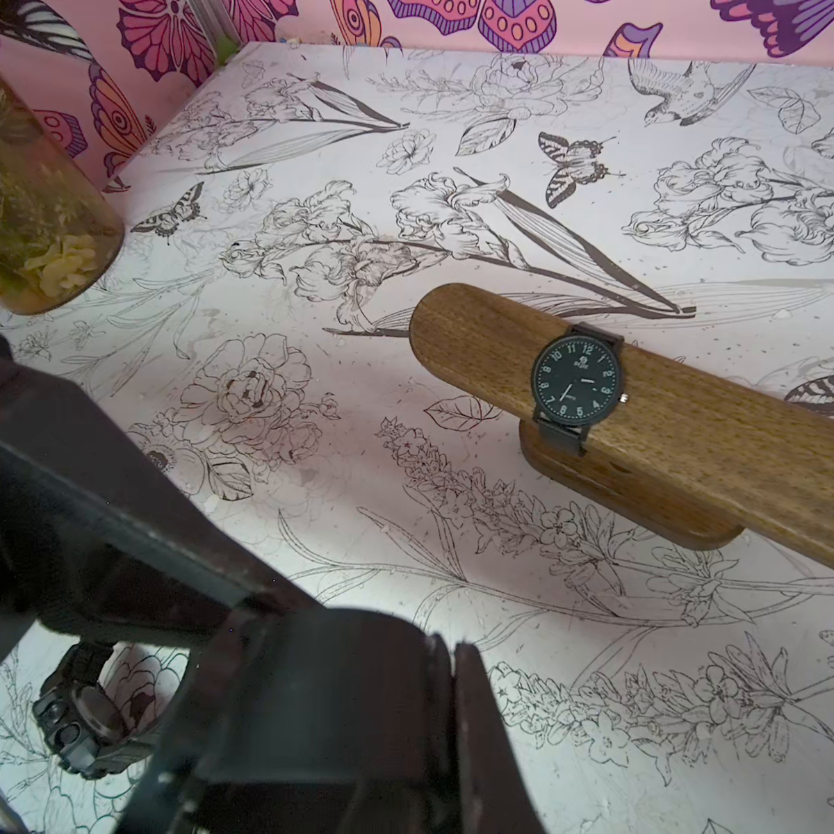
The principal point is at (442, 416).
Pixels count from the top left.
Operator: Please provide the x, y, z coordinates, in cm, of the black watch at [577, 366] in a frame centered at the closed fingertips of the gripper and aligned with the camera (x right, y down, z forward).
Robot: (6.3, -6.9, 11.8)
